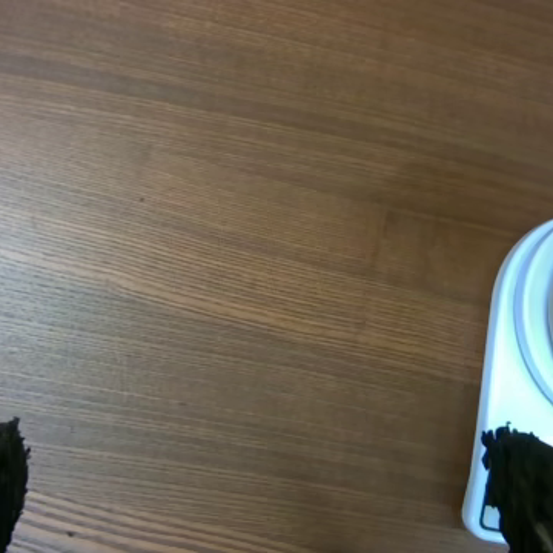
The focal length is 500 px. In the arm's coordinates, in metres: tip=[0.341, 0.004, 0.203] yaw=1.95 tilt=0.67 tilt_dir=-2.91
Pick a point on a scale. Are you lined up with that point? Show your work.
Scale: at (519, 383)
Going straight down, the gripper lands at: (225, 404)
Error right in the image ≈ 0.181 m
Error up in the image ≈ 0.013 m
Image right, in the arm's axes = (cos(yaw), sin(yaw)) = (cos(1.95), sin(1.95)) = (-0.370, 0.929)
Image up, in the arm's axes = (-sin(yaw), cos(yaw)) = (-0.929, -0.370)
Move = error right * image right + error up * image up = 0.181 * (-0.370, 0.929) + 0.013 * (-0.929, -0.370) = (-0.079, 0.163) m
Target = tip + move = (0.341, 0.004) + (-0.079, 0.163) = (0.262, 0.167) m
Length of the move = sqrt((-0.079)^2 + 0.163^2) = 0.181 m
Lined up (within 0.02 m)? 0.181 >= 0.02, so no
